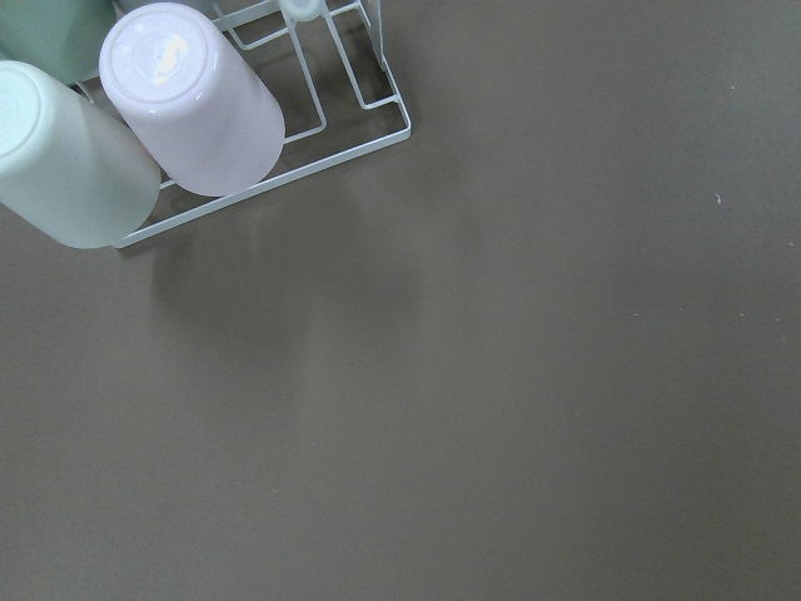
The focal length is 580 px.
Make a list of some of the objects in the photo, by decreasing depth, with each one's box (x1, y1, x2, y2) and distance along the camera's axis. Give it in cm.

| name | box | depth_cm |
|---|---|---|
| white wire cup rack | [114, 0, 412, 248] | 42.6 |
| pale green cup | [0, 60, 160, 248] | 27.4 |
| pale pink cup | [99, 3, 285, 195] | 25.9 |

